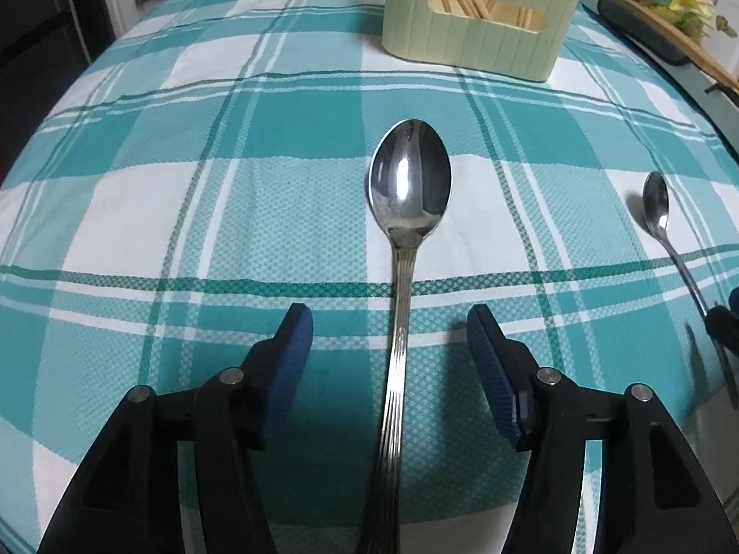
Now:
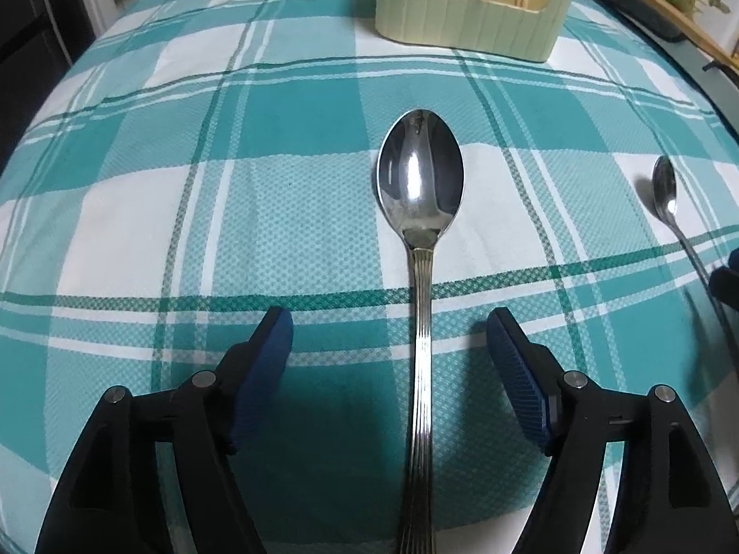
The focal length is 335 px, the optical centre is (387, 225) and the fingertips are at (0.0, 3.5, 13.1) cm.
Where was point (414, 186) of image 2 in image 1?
[403, 189]
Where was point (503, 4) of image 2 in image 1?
[503, 24]
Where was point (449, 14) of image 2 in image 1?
[451, 33]
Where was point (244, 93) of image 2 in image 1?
[254, 99]
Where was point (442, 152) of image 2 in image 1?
[430, 158]
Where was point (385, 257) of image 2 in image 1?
[371, 254]
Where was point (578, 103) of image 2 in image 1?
[574, 122]
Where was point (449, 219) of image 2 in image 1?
[434, 221]
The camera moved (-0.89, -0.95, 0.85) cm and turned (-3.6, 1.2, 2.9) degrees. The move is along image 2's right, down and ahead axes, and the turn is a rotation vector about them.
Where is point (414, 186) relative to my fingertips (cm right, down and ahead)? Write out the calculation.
Same point in image 1: (403, 189)
Lens distortion: small
Corrected for the turn = (403, 189) rotated by (3.6, -1.2, -2.9) degrees = (394, 167)
Shift in x = 394 - 414 = -20 px
Pixels from centre = 394 - 387 = 7 px
Depth = (focal length × move right - pixels from centre × move ahead) / shift = (335 × (-0.89) - 7 × 0.85) / (-20) = (-298.15 - 5.95) / (-20) = -304.1 / (-20) = 15.2 cm
Right of the camera = (x - centre x) × depth / focal length = (414 - 387) × 15.2 / 335 = 1.2 cm
Down from the camera = (y - centre y) × depth / focal length = (186 - 225) × 15.2 / 335 = -1.8 cm
Offset = (right, down, depth) - fingertips = (1.2, -1.8, 15.2) - (0.0, 3.5, 13.1) = (1.2, -5.3, 2.1) cm
Between the fingers? no
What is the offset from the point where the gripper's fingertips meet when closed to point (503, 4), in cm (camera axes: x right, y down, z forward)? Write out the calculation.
Same point in image 1: (503, 24)
Lens distortion: too large to triangulate
Depth by eye ≈ 20.1 cm
Right of the camera ≈ 8.8 cm
Down from the camera ≈ -16.7 cm
Offset = (right, down, depth) - fingertips = (8.8, -16.7, 20.1) - (0.0, 3.5, 13.1) = (8.8, -20.2, 7.0) cm
Between the fingers? no
